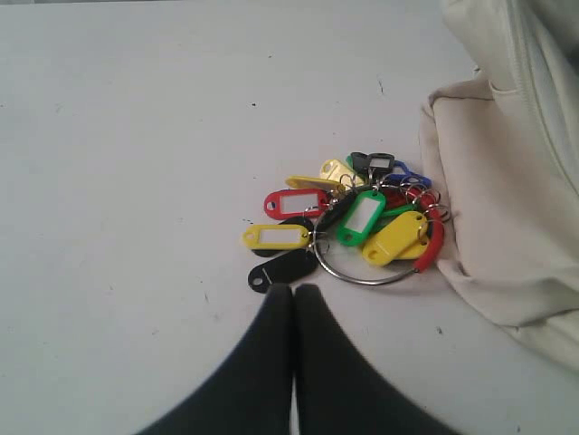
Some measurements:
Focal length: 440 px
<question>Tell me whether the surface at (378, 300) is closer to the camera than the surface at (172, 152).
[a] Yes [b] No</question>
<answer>a</answer>
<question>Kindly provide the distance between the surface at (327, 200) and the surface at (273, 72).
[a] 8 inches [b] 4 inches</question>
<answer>a</answer>
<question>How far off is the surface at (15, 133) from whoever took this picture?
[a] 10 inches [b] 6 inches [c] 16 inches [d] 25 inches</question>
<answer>c</answer>
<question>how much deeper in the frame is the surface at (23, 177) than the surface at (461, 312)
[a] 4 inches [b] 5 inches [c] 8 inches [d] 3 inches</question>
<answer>a</answer>
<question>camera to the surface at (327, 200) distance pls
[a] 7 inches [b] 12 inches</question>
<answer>b</answer>
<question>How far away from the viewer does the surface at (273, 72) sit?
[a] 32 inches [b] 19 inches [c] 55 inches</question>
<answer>b</answer>
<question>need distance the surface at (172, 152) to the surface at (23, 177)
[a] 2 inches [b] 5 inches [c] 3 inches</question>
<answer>b</answer>
